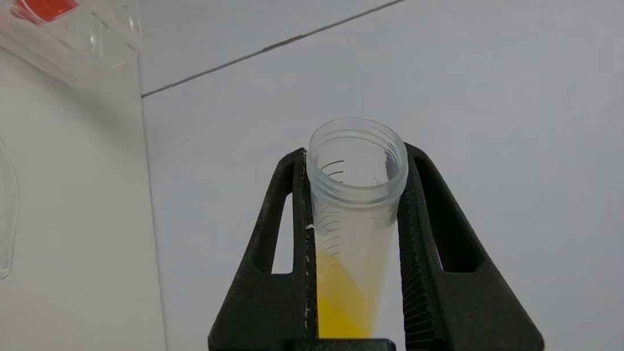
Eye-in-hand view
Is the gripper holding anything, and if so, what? An open, clear plastic tube
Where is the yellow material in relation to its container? Inside the tube, towards the bottom
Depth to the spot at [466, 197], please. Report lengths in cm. 30.6 cm
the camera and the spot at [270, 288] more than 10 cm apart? No
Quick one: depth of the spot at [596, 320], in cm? 26.2 cm
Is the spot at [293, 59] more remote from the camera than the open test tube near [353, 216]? Yes
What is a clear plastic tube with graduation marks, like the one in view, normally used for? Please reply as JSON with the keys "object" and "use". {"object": "clear plastic tube with graduation marks", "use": "holding and measuring samples or liquids"}
